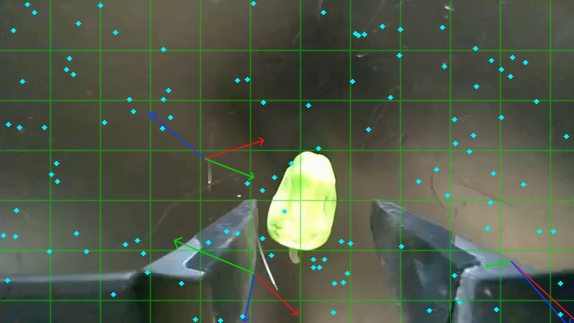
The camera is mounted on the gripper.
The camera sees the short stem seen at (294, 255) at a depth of 15.8 centimetres.
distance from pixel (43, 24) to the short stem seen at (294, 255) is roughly 15.1 centimetres
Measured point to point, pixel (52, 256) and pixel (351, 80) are 19.4 centimetres apart.
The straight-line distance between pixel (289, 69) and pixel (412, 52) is 4.7 centimetres.
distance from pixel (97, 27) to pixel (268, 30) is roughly 6.7 centimetres
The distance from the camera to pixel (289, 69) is 11.5 centimetres.
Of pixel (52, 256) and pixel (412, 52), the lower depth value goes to pixel (412, 52).
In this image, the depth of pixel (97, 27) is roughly 11.2 centimetres.
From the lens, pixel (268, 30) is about 10.9 centimetres away.
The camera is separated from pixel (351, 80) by 11.6 centimetres.
